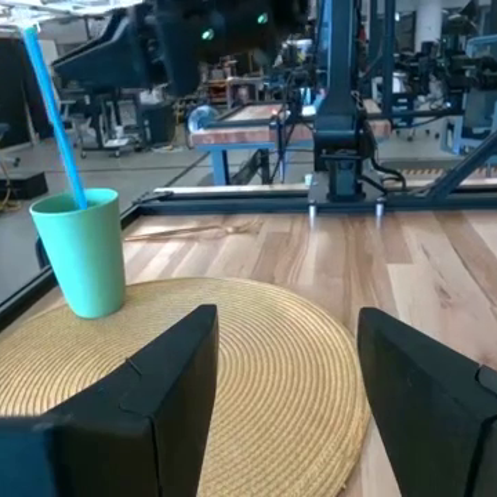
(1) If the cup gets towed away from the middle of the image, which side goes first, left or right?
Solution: Left.
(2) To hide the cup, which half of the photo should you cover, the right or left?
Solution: Left.
